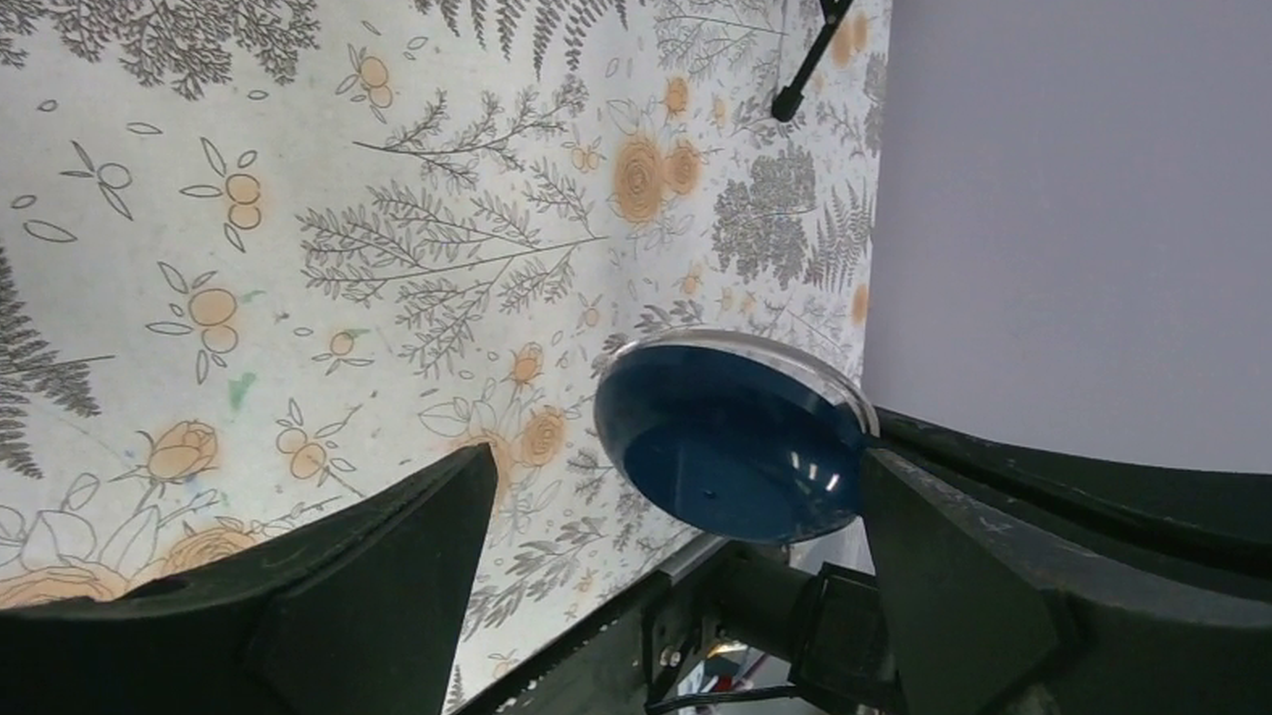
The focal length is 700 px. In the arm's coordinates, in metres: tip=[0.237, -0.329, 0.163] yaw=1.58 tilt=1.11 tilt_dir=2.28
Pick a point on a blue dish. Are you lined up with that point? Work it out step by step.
Blue dish: at (728, 443)
Where the gripper would land if it went straight down: (292, 360)
Offset right in the image ≈ 0.015 m
Offset up in the image ≈ 0.000 m
Image right, in the arm's axes = (cos(yaw), sin(yaw)) = (cos(1.58), sin(1.58)) = (-0.009, 1.000)
Image up, in the arm's axes = (-sin(yaw), cos(yaw)) = (-1.000, -0.009)
Move = offset right × image right + offset up × image up = 0.015 × (-0.009, 1.000) + 0.000 × (-1.000, -0.009) = (0.000, 0.015) m
Target = tip + move = (0.237, -0.329) + (0.000, 0.015) = (0.237, -0.314) m
Length of the move = √(0.000² + 0.015²) = 0.015 m
Lined up (within 0.02 m)? 0.015 < 0.02, so yes
